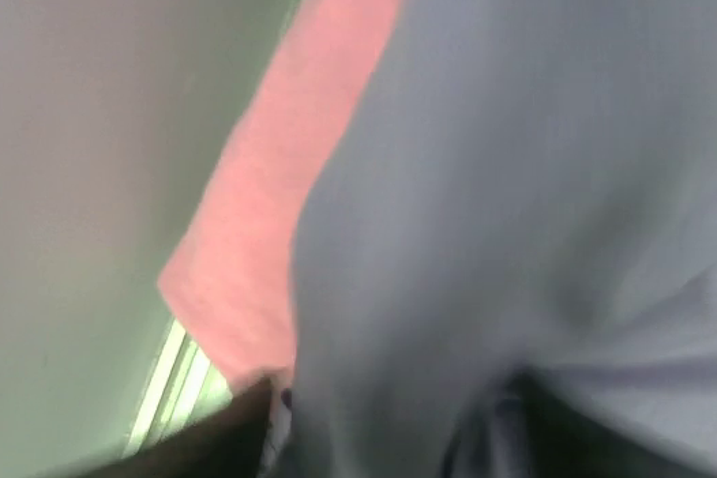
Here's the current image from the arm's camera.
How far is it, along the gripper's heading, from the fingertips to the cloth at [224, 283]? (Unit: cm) 6.9 centimetres
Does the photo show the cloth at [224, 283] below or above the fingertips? above
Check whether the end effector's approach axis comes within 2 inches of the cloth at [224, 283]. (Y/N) N
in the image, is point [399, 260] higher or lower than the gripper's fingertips higher
